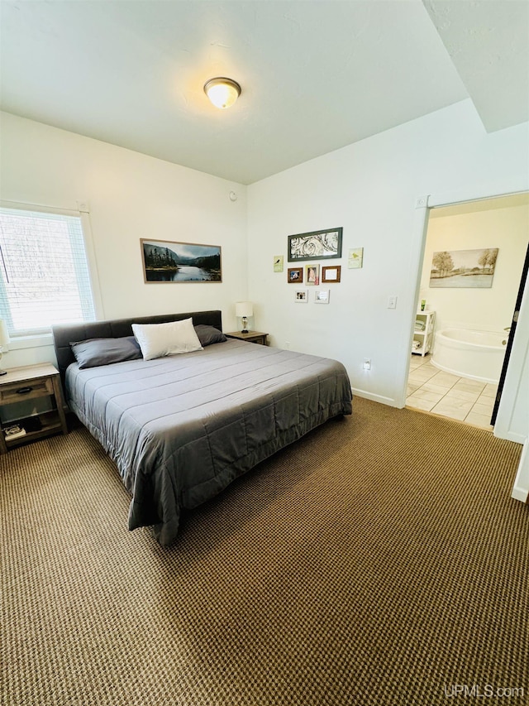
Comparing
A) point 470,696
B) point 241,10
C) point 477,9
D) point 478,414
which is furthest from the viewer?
point 478,414

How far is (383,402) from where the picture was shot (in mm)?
3051

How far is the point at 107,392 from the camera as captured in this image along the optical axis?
75.1 inches

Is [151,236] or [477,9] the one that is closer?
[477,9]

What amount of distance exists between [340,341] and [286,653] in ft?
9.03

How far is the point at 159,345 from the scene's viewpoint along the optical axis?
2781mm

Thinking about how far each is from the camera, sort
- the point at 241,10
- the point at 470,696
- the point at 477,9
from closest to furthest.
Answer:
1. the point at 470,696
2. the point at 477,9
3. the point at 241,10

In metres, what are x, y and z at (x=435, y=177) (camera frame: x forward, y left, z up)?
(2.36, -1.49, 1.53)

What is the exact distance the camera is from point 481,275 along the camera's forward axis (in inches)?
175

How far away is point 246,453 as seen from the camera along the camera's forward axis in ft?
5.74

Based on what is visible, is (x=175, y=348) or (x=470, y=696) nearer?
(x=470, y=696)

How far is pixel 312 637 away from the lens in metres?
1.06

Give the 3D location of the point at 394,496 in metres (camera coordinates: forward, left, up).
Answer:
(1.76, -0.85, -0.93)

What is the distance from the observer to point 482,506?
167cm

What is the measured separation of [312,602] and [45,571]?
4.22 ft

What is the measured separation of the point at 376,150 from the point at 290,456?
9.84ft

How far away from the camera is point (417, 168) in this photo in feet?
8.02

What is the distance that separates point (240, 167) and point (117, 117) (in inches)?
57.5

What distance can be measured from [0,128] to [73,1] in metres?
1.50

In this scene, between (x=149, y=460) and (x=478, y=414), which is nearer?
(x=149, y=460)

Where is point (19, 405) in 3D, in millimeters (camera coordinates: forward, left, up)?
(2535, 2296, -496)

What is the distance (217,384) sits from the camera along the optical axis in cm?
203

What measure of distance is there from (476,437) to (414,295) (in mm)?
1388
